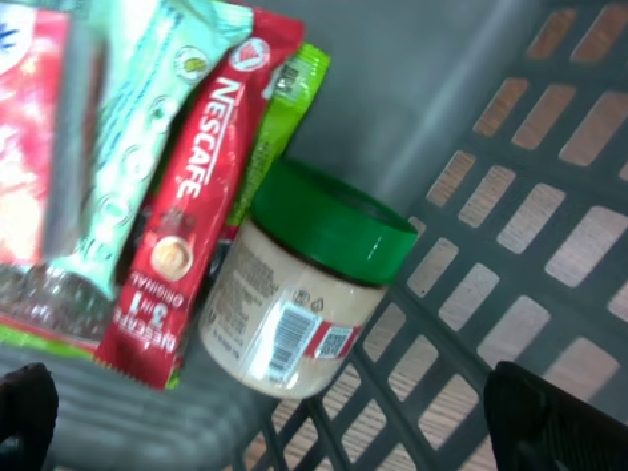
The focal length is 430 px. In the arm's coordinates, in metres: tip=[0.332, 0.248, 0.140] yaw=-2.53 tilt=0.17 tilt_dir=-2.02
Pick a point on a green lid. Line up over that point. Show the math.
Green lid: at (314, 212)
Where the gripper would land: (239, 239)
Offset right in the picture ≈ 0.026 m
Offset up in the picture ≈ 0.016 m
Picture right, in the arm's axes = (cos(yaw), sin(yaw)) = (cos(-2.53), sin(-2.53)) = (-0.819, -0.574)
Picture up, in the arm's axes = (-sin(yaw), cos(yaw)) = (0.574, -0.819)
Move = offset right · picture right + offset up · picture up = 0.026 · (-0.819, -0.574) + 0.016 · (0.574, -0.819) = (-0.012, -0.028) m
New position = tip + move = (0.332, 0.248) + (-0.012, -0.028) = (0.320, 0.220) m
Distance to move = √((-0.012)² + (-0.028)²) = 0.030 m
Lined up to begin with (within 0.02 m)? 0.030 ≥ 0.02, so no
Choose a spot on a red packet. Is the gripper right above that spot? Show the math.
Red packet: at (140, 346)
Where the gripper would land: (239, 239)
Offset right in the picture ≈ -0.042 m
Offset up in the picture ≈ -0.044 m
Picture right, in the arm's axes = (cos(yaw), sin(yaw)) = (cos(-2.53), sin(-2.53)) = (-0.819, -0.574)
Picture up, in the arm's axes = (-sin(yaw), cos(yaw)) = (0.574, -0.819)
Move = offset right · picture right + offset up · picture up = -0.042 · (-0.819, -0.574) + (-0.044) · (0.574, -0.819) = (0.009, 0.060) m
New position = tip + move = (0.332, 0.248) + (0.009, 0.060) = (0.341, 0.308) m
Distance to move = √(0.009² + 0.060²) = 0.061 m
Lined up (within 0.02 m)? 0.061 ≥ 0.02, so no
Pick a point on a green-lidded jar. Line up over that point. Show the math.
Green-lidded jar: at (322, 245)
Where the gripper would land: (239, 239)
Offset right in the picture ≈ 0.029 m
Offset up in the picture ≈ 0.004 m
Picture right, in the arm's axes = (cos(yaw), sin(yaw)) = (cos(-2.53), sin(-2.53)) = (-0.819, -0.574)
Picture up, in the arm's axes = (-sin(yaw), cos(yaw)) = (0.574, -0.819)
Move = offset right · picture right + offset up · picture up = 0.029 · (-0.819, -0.574) + 0.004 · (0.574, -0.819) = (-0.021, -0.020) m
New position = tip + move = (0.332, 0.248) + (-0.021, -0.020) = (0.311, 0.228) m
Distance to move = √((-0.021)² + (-0.020)²) = 0.029 m
Lined up to begin with (within 0.02 m)? 0.029 ≥ 0.02, so no
